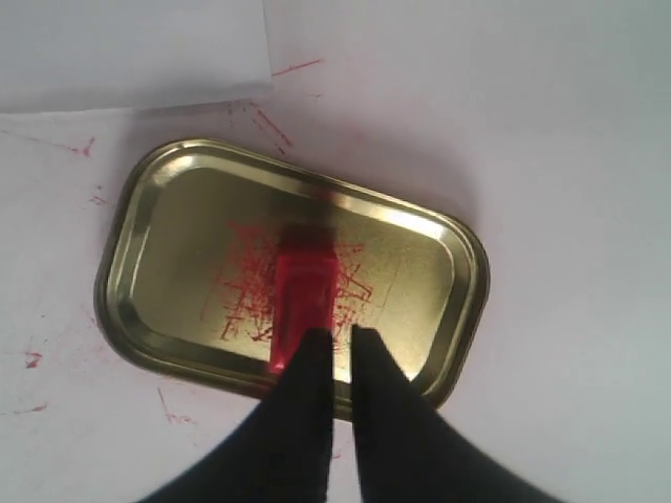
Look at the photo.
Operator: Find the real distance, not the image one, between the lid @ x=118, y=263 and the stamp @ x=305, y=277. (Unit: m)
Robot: 0.065
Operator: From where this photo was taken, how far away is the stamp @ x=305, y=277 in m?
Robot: 0.171
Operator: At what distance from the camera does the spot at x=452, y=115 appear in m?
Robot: 0.189
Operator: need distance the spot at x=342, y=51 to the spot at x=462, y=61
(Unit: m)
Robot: 0.044
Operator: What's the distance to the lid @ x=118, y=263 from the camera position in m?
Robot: 0.178
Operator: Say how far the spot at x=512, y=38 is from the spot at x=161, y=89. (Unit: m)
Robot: 0.125
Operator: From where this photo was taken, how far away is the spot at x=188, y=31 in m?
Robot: 0.175
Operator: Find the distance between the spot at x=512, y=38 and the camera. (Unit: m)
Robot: 0.187
